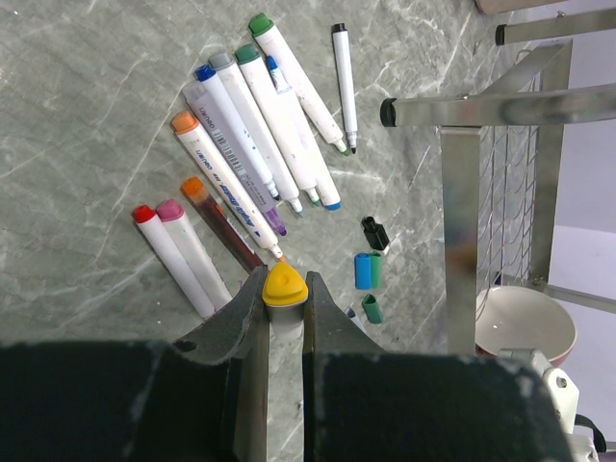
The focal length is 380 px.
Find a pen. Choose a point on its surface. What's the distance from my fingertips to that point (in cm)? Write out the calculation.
Where the fingertips would meet: at (291, 278), depth ≈ 14.9 cm
Pen: at (339, 31), depth ≈ 24.6 cm
Ahead = object depth - fingertip depth = 24.6 - 14.9 = 9.7 cm
Right of the fingertips ≈ 2.7 cm
Down from the fingertips ≈ -15.0 cm
Straight-line distance = √(ahead² + right² + down²) = √(9.7² + 2.7² + (-15.0)²) = 18.1 cm
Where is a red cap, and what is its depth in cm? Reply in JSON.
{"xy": [144, 214], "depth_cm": 17.4}
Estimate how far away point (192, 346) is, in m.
0.073
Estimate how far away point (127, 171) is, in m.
0.172
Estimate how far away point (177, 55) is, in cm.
17.8
